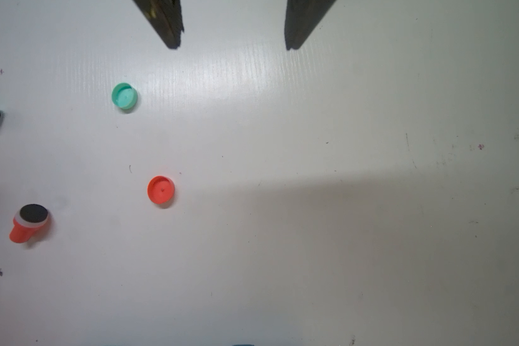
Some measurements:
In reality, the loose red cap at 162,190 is 28 millimetres wide.
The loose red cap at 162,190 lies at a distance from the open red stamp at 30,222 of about 137 millimetres.
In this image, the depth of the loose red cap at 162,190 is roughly 216 millimetres.
